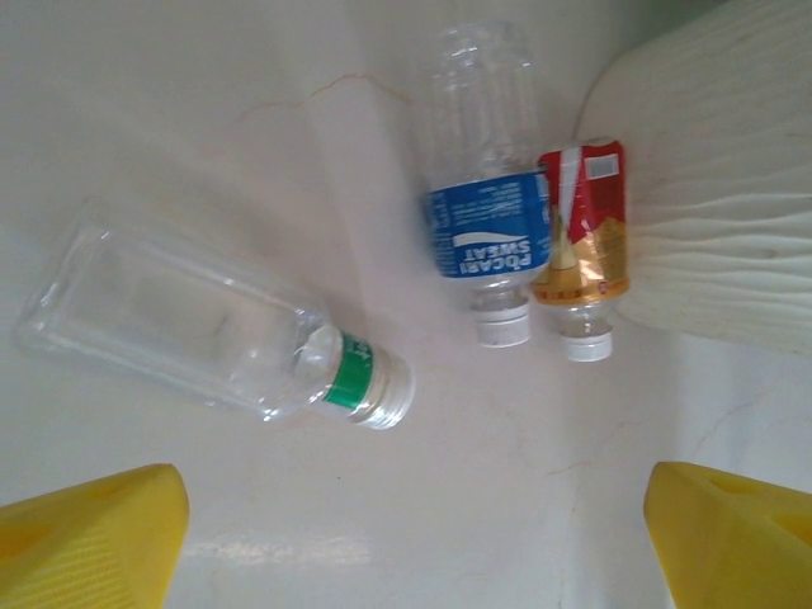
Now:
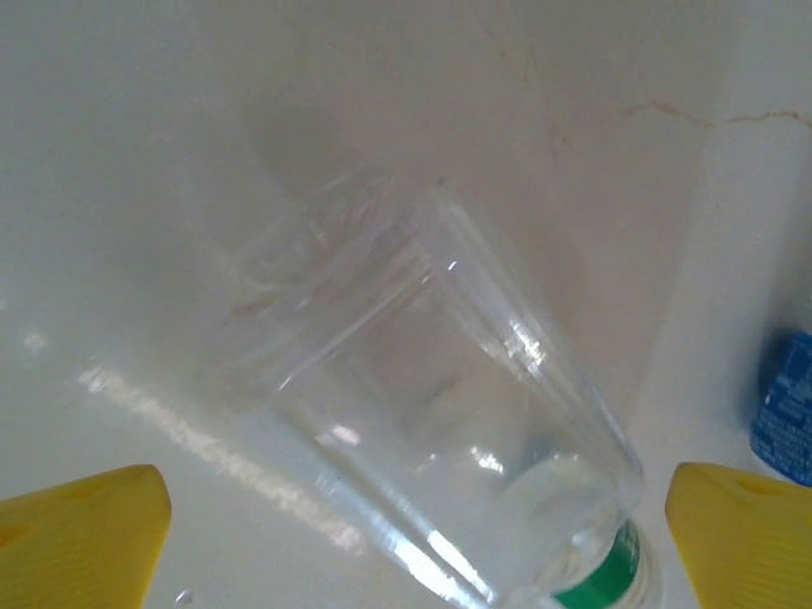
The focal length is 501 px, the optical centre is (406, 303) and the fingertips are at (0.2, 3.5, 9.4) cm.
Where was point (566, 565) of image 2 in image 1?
[307, 376]
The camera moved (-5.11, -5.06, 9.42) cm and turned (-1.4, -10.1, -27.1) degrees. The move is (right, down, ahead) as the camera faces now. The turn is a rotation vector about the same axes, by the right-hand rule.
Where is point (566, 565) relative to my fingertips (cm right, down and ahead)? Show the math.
Same point in image 1: (307, 376)
Lens distortion: small
Corrected for the turn = (307, 376) rotated by (1.4, 10.1, 27.1) degrees = (375, 331)
Shift in y = 331 - 565 = -234 px
Pixels from centre = 331 - 303 = 28 px
Depth = (focal length * move down - pixels from centre * move ahead) / shift = (501 * (-5.06) - 28 * 9.42) / (-234) = (-2535.06 - 263.76) / (-234) = -2798.82 / (-234) = 12.0 cm
Right of the camera = (x - centre x) * depth / focal length = (566 - 406) * 12.0 / 501 = 3.8 cm
Down from the camera = (y - centre y) * depth / focal length = (565 - 303) * 12.0 / 501 = 6.3 cm
From the fingertips = (right, down, depth) - fingertips = (3.8, 6.3, 12.0) - (0.2, 3.5, 9.4) = (3.6, 2.8, 2.6) cm
Between the fingers? no
